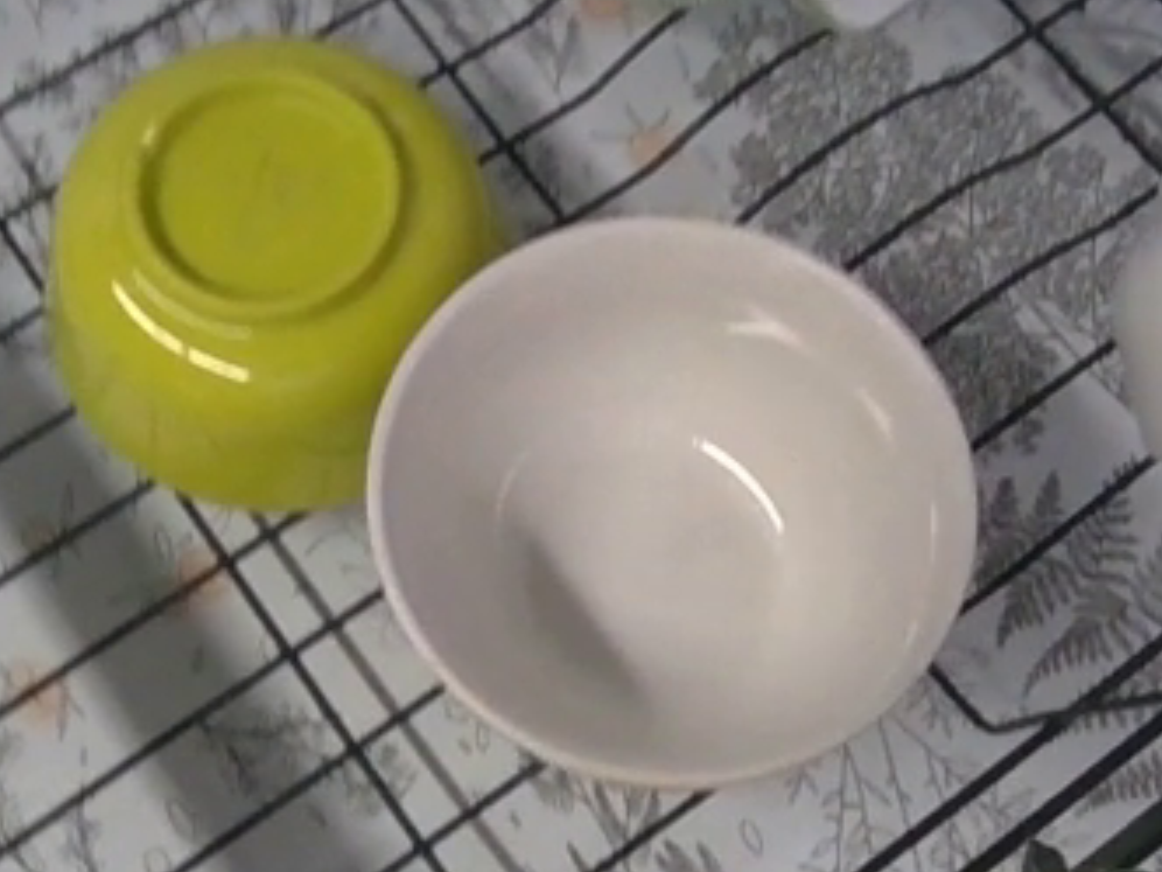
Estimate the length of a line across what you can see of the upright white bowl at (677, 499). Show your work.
True size ~ 11.6 cm
Opposite edges: (458, 290), (881, 714)
Apparent size = sqrt((881 - 458)**2 + (714 - 290)**2) = 599 px
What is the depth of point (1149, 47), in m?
0.417
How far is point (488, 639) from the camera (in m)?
0.302
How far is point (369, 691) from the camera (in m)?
0.360
